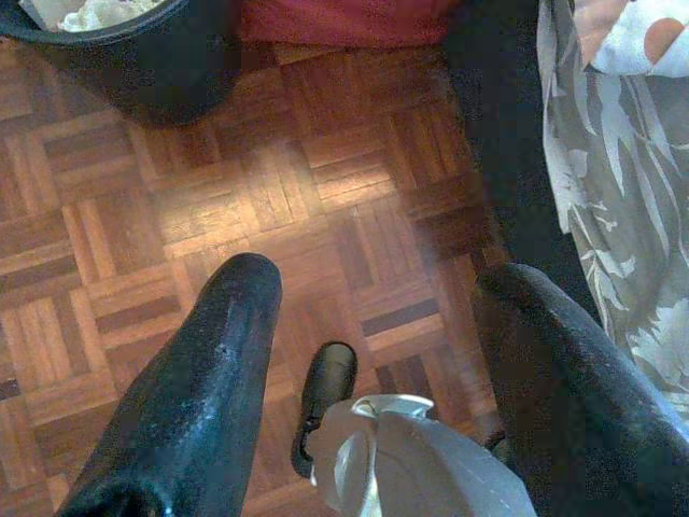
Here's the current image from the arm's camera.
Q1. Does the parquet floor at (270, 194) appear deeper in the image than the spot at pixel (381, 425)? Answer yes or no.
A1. yes

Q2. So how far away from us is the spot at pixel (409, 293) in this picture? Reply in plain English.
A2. The distance from the camera to the spot at pixel (409, 293) is 664 mm.

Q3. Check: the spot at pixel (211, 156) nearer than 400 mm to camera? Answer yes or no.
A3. no

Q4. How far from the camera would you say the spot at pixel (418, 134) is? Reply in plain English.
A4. In this image, the depth of the spot at pixel (418, 134) is roughly 678 mm.

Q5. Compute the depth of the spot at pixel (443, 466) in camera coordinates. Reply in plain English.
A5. Looking through the camera, the spot at pixel (443, 466) is about 198 mm away.

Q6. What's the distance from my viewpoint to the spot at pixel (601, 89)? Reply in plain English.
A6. The spot at pixel (601, 89) is at a depth of 398 mm.

